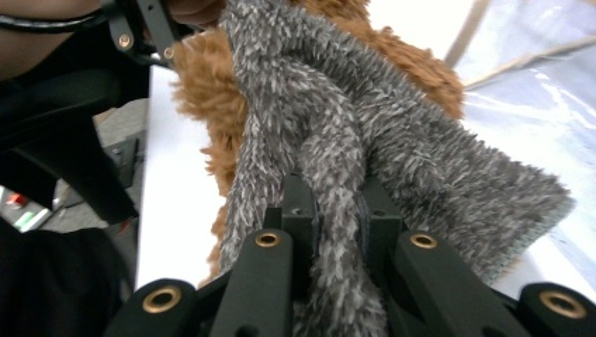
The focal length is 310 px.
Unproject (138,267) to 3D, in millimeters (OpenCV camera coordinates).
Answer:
(-130, 81, 248)

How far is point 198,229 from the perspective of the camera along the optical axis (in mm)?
258

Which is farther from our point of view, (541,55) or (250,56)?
(541,55)

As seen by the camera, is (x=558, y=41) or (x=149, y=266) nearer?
(x=149, y=266)

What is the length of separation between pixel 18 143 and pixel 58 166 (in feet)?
0.199

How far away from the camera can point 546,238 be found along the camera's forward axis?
19.6 cm

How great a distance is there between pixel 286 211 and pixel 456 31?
36.6 cm

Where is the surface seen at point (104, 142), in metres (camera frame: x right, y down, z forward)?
(-0.954, -0.128, 1.501)

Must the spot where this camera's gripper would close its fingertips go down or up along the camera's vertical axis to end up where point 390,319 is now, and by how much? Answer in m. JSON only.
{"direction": "down", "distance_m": 0.029}

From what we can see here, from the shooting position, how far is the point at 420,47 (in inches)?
13.55

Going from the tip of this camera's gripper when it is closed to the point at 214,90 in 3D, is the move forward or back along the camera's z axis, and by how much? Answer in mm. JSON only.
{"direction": "forward", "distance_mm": 36}

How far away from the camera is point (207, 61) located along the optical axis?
14.4cm

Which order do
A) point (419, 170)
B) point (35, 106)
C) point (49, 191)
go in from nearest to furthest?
1. point (419, 170)
2. point (35, 106)
3. point (49, 191)

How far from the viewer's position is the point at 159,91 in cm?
40.3

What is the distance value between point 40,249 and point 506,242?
427 millimetres

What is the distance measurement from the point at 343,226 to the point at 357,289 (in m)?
0.016

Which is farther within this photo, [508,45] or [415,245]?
[508,45]

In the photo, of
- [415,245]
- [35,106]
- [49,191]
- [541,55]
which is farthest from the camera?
[49,191]

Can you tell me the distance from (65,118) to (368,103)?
39.0 cm

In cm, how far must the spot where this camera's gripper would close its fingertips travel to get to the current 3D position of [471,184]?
5.6

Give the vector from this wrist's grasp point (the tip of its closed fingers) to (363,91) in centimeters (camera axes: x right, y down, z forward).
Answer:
(1.8, -3.8, 1.2)

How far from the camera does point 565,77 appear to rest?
0.271 meters

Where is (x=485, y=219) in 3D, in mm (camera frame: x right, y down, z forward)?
(66, 18, 106)

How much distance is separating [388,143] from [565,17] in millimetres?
361

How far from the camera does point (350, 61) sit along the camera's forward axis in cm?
12.1

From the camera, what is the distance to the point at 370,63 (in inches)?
5.01

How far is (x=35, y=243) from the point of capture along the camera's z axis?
0.337 meters
